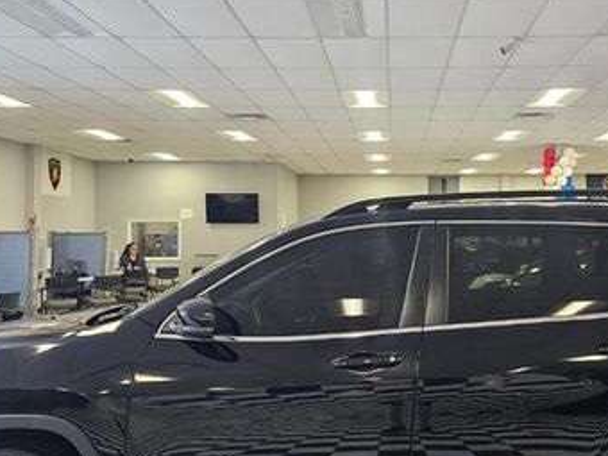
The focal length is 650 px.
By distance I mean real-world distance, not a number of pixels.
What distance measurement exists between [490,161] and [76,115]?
8936mm

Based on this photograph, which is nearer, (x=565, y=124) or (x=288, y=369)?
(x=288, y=369)

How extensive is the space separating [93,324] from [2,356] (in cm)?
30

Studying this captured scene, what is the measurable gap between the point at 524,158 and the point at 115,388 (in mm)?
12620

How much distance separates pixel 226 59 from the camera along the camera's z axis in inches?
250

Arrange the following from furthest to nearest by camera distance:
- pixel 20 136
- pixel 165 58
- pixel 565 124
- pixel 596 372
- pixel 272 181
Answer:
pixel 272 181, pixel 20 136, pixel 565 124, pixel 165 58, pixel 596 372

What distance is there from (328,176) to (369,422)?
54.0 ft

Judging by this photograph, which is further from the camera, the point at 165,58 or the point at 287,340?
the point at 165,58

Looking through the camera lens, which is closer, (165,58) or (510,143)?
(165,58)

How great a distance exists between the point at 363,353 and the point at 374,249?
0.40 metres

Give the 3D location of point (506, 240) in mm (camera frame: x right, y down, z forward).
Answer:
(740, 45, 2274)

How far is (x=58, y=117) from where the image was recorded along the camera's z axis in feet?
31.5

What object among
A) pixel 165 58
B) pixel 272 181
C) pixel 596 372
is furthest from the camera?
pixel 272 181

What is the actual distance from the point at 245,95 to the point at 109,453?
6.17 meters

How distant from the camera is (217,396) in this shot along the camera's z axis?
2.20 m

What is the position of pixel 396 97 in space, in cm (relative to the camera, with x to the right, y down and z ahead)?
(115, -161, 783)

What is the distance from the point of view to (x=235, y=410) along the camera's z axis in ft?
7.18

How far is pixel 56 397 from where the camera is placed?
2280 millimetres

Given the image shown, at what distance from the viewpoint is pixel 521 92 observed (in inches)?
290

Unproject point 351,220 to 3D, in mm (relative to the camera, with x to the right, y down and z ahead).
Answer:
(183, -27, 2395)

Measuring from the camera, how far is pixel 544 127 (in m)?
9.76

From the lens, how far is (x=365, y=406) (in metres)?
2.13

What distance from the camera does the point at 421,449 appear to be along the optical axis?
2.11 m
